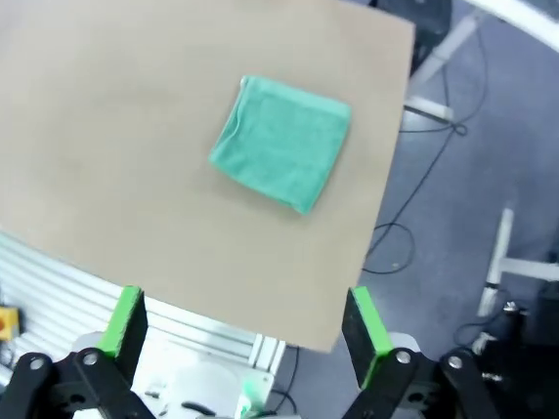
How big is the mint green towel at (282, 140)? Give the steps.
Real size: about 17.3 cm
Edges: (229, 117), (333, 162)
Apparent size = sqrt((333 - 229)^2 + (162 - 117)^2) = 113 px
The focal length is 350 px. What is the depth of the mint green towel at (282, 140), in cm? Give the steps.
Distance = focal length * real size / apparent size = 350 * 17.3 / 113 = 53.6 cm
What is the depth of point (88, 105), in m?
0.585
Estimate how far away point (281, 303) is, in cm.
53.0
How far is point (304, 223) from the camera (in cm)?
53.9
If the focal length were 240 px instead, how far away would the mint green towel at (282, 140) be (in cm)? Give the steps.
Distance = focal length * real size / apparent size = 240 * 17.3 / 113 = 36.7 cm
